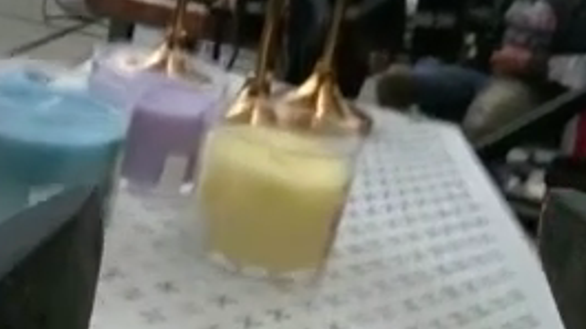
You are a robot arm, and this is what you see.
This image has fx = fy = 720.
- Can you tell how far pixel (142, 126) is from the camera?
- 24.5 cm
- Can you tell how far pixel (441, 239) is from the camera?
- 27.0 cm
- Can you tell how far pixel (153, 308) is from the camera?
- 18.7 cm
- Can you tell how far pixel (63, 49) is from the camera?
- 417.1 cm
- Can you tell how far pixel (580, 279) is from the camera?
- 10.0 cm
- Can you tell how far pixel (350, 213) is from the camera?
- 27.5 cm
